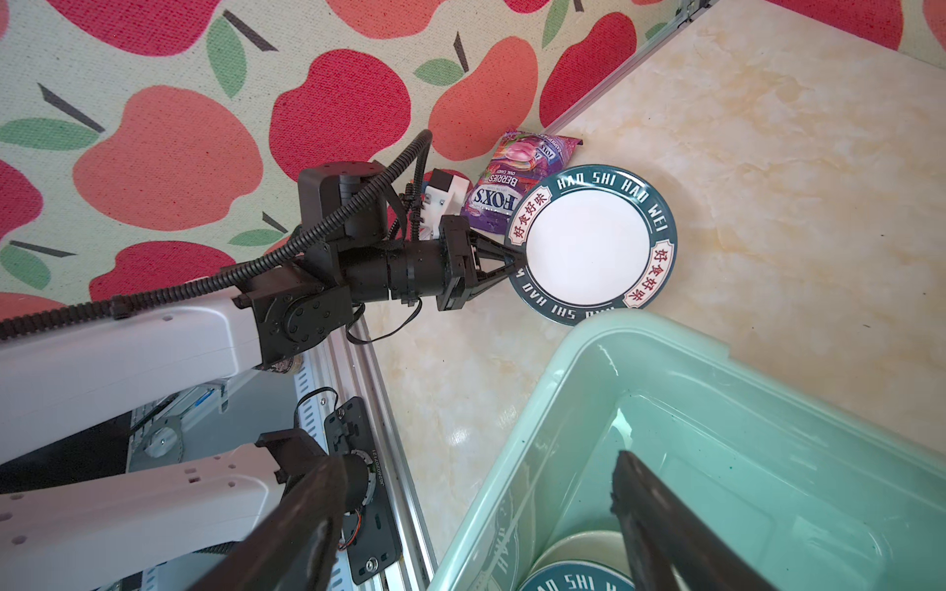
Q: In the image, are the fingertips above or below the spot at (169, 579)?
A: above
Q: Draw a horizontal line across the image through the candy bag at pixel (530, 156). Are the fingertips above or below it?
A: below
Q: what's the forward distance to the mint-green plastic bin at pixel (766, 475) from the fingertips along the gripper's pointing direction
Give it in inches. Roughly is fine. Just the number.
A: 5
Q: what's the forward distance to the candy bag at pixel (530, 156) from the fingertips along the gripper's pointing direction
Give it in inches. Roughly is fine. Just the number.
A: 17
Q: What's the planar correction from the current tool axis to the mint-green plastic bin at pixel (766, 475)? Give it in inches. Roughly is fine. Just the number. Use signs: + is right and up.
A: (+10, -7)
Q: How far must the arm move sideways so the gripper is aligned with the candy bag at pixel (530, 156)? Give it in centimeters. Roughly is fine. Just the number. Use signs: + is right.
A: +7
